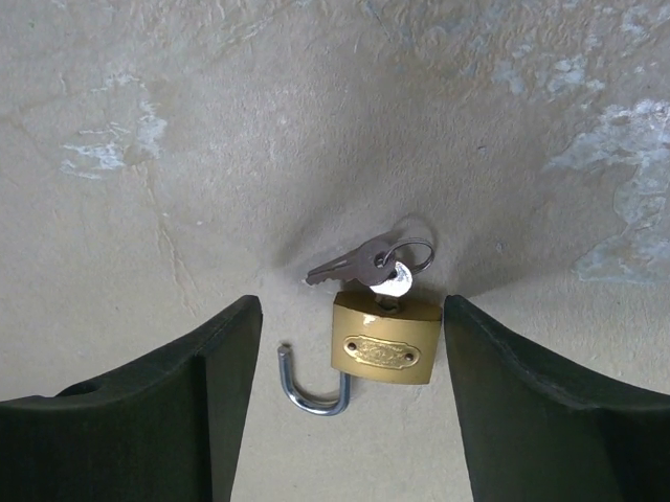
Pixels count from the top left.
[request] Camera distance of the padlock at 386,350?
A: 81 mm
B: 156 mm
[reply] B: 156 mm
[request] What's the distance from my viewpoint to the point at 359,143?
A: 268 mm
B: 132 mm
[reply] B: 132 mm
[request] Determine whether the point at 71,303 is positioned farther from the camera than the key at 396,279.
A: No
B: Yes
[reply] B: Yes
